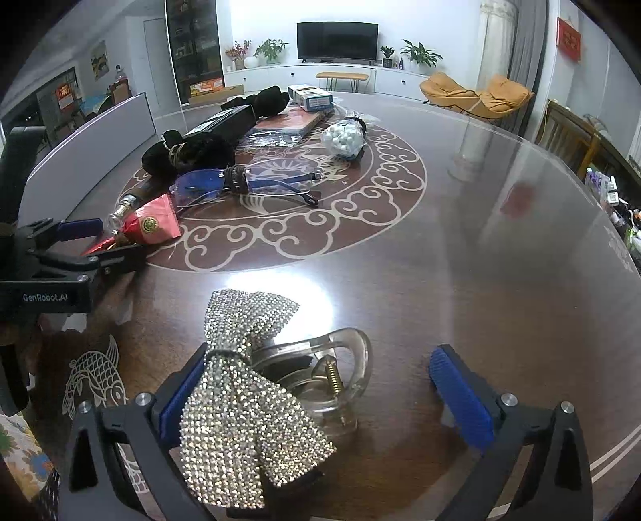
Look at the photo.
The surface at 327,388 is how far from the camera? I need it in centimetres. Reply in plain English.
The camera's distance to the surface at 327,388 comes out to 10.3 centimetres.
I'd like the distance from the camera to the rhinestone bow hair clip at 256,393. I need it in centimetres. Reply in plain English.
Judging by eye, the rhinestone bow hair clip at 256,393 is 7.0 centimetres from the camera.
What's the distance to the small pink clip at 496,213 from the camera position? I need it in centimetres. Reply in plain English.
I can't answer that: there isn't a small pink clip in the photo.
